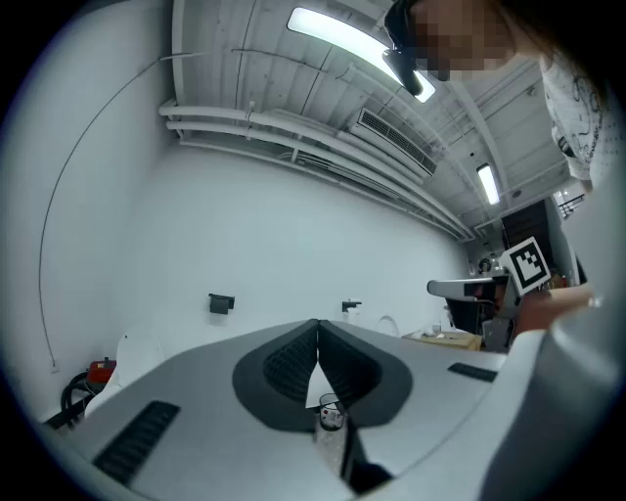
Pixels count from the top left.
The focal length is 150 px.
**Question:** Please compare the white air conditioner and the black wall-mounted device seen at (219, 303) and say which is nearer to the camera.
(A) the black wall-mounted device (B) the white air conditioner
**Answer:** (A)

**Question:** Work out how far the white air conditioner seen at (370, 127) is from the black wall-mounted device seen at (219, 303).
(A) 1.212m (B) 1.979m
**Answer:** (B)

